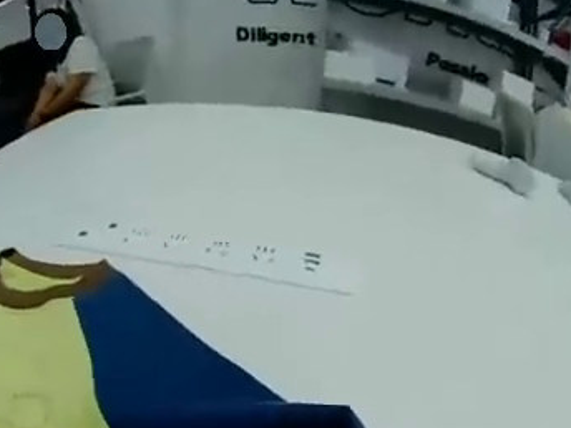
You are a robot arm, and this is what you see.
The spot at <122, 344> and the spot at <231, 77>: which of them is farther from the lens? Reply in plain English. Of the spot at <122, 344> and the spot at <231, 77>, the more remote from the camera is the spot at <231, 77>.
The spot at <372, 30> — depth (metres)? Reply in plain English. The distance from the camera to the spot at <372, 30> is 2.105 m.
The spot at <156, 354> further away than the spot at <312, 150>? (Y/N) N.
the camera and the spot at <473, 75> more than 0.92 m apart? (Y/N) Y.
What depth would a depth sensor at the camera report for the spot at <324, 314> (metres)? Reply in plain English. The spot at <324, 314> sits 0.251 m from the camera.
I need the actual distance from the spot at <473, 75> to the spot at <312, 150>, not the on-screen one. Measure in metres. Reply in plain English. The estimated distance from the spot at <312, 150> to the spot at <473, 75> is 2.258 m.
